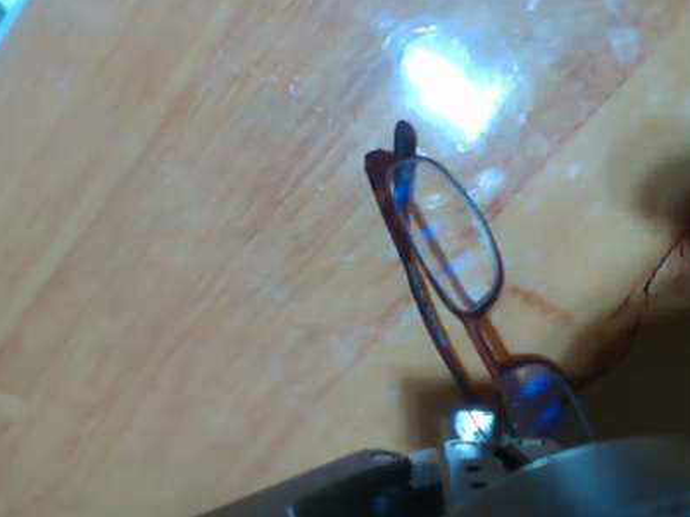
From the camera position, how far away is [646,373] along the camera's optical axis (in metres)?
0.234

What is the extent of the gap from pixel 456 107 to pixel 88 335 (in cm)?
15.1

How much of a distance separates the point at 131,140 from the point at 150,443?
10.7 centimetres

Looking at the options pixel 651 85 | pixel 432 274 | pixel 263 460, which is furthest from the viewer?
pixel 263 460

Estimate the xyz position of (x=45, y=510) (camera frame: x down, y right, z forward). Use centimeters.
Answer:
(9.5, -11.3, 29.4)

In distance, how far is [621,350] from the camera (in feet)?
0.772

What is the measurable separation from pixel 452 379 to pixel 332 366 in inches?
1.57

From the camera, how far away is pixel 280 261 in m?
0.257

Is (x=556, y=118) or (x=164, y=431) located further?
(x=164, y=431)

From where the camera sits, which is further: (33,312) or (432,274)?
(33,312)

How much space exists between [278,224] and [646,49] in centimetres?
12.2

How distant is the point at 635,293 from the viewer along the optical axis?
23.2cm

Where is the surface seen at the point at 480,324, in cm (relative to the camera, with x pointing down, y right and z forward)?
(2.1, 4.2, 24.4)

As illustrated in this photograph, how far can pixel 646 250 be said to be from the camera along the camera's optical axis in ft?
0.753

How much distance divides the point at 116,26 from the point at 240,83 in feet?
0.156

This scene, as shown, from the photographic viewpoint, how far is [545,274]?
23.7 cm

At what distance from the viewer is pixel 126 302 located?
274mm

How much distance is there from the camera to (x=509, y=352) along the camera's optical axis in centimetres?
24.3

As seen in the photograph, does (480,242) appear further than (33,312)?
No

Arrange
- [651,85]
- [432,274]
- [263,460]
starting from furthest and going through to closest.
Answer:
1. [263,460]
2. [432,274]
3. [651,85]

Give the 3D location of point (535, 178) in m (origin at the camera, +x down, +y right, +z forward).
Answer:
(-0.024, 0.057, 0.234)

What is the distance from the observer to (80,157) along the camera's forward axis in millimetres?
270

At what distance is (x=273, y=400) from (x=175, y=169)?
0.085 metres
